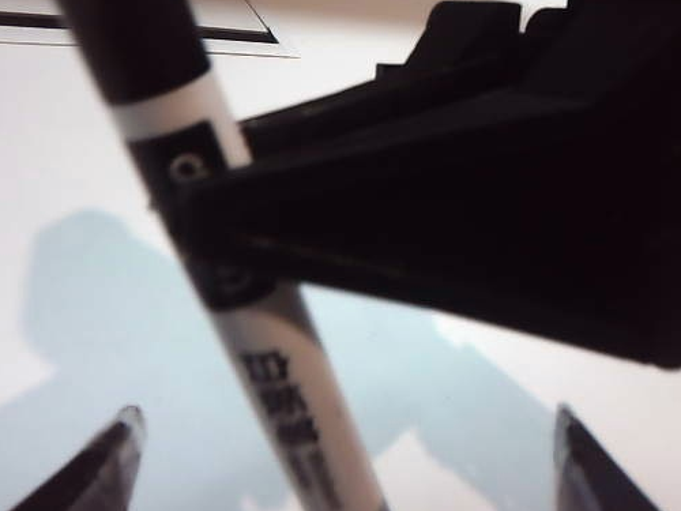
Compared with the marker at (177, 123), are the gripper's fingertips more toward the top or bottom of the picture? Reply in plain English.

The gripper's fingertips are nearer the bottom of the picture than the marker at (177, 123).

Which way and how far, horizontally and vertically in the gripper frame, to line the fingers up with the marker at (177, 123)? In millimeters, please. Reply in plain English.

Shift 19 mm to the left and 49 mm up.

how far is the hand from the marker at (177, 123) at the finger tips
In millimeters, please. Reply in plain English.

About 53 mm from the marker at (177, 123).

